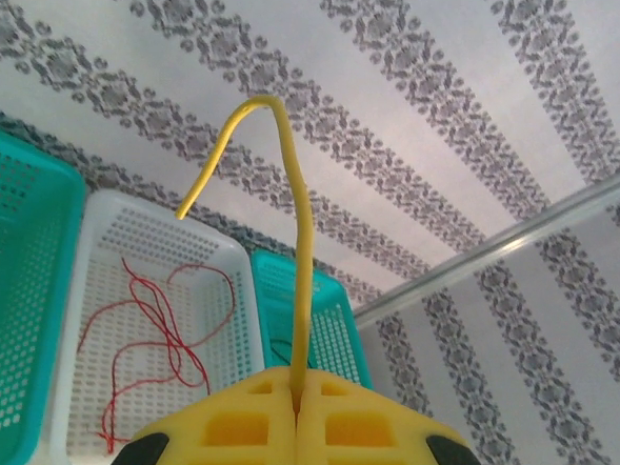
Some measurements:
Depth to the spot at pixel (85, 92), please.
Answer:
I'd estimate 47.3 cm.
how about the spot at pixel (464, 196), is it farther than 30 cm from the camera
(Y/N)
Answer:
Y
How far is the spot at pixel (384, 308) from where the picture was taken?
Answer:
About 102.4 cm from the camera.
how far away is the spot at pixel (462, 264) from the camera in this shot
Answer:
About 92.1 cm.
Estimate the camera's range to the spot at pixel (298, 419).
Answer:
Somewhere near 7.0 cm.
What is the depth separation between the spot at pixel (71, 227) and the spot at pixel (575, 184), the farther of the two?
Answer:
33.3 cm.
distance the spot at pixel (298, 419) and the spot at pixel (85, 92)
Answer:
About 51.9 cm, straight-line.
